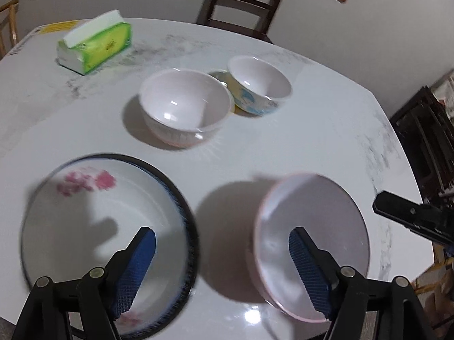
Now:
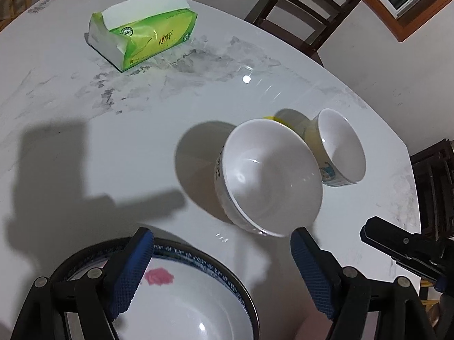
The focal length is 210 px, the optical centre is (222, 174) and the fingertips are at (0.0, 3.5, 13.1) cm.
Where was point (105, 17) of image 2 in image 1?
[65, 40]
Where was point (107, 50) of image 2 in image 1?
[71, 63]
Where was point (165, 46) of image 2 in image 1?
[111, 51]
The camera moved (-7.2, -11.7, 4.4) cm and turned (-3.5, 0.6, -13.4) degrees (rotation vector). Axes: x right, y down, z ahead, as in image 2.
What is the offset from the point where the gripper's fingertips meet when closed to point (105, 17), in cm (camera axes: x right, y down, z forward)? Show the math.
In image 1: (65, 40)
Lens distortion: too large to triangulate
Estimated depth: about 16.2 cm
Right of the camera: about -13.7 cm
Down from the camera: about -18.3 cm
From the fingertips = (right, down, depth) - fingertips = (-13.7, -18.3, 16.2) - (0.0, 3.5, 13.1) = (-13.7, -21.8, 3.1) cm
Between the fingers? no
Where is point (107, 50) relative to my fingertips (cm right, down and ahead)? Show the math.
In image 1: (71, 63)
Lens distortion: too large to triangulate
Estimated depth: about 21.2 cm
Right of the camera: about -15.5 cm
Down from the camera: about -16.6 cm
From the fingertips = (right, down, depth) - fingertips = (-15.5, -16.6, 21.2) - (0.0, 3.5, 13.1) = (-15.5, -20.1, 8.1) cm
Between the fingers? no
